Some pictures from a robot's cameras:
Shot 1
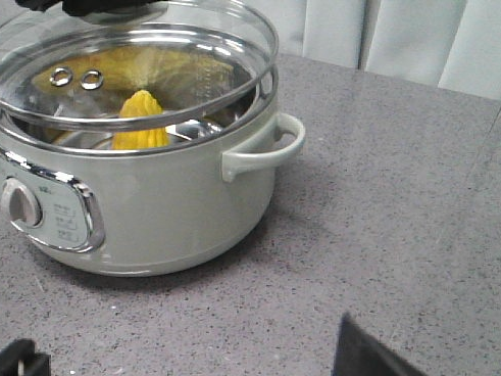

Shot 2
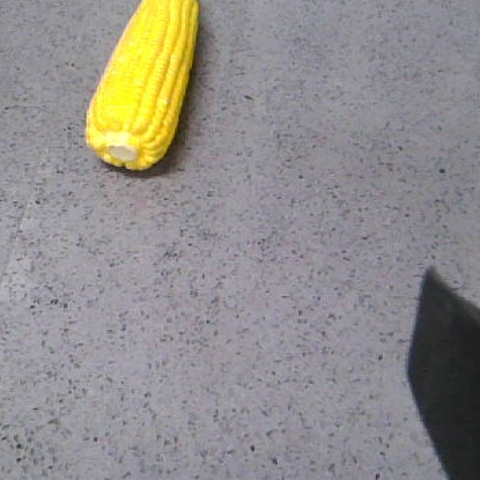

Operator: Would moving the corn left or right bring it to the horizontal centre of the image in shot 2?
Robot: Right
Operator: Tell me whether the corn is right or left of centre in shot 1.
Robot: Left
